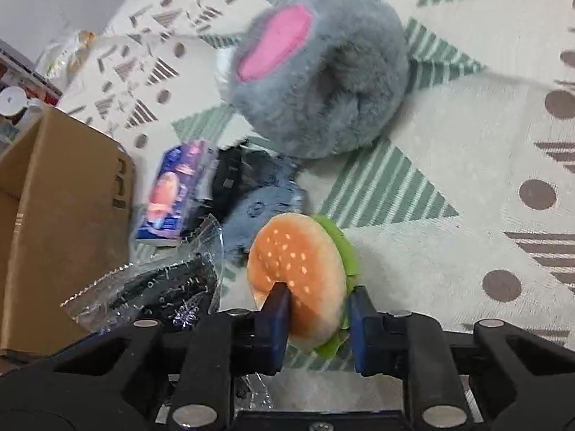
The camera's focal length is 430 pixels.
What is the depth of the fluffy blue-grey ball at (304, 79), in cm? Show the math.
Actual size ≈ 9.3 cm
Opposite edges: (230, 97), (407, 55)
Apparent size = √((407 − 230)² + (97 − 55)²) = 182 px
Distance from the camera = focal length × actual size / apparent size = 430 × 9.3 / 182 = 22.0 cm
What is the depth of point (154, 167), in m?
0.333
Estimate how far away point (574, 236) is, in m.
0.162
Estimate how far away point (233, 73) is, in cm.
21.7
